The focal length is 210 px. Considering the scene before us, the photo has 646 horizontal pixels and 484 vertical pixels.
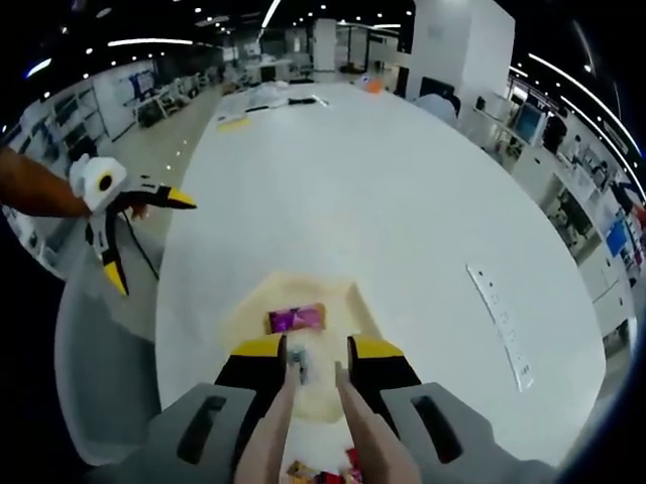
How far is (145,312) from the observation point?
0.918 ft

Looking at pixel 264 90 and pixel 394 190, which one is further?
pixel 264 90

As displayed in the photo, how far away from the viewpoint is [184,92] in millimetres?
3822

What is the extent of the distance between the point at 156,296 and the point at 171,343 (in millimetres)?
101

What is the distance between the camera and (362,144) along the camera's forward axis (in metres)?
0.62

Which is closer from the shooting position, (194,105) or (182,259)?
(182,259)

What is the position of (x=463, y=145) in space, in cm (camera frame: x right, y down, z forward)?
(63.2, -43.0, 71.0)

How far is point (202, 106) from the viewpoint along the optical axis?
3.87m

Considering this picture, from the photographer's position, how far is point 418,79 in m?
2.11

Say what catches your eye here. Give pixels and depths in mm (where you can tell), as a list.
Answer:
- shallow cream hexagonal tray (242, 313): 274 mm
- small grey wrapped sweet (298, 360)

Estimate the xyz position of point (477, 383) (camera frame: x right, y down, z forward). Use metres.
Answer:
(0.250, 0.222, 0.211)

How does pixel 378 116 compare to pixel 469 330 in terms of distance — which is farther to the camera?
pixel 378 116

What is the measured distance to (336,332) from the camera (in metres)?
0.28

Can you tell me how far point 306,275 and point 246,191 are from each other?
0.917ft

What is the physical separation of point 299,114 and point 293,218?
644 millimetres

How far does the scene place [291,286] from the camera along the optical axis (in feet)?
1.02

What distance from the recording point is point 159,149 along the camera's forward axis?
264.5 centimetres

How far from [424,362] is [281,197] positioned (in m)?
0.42
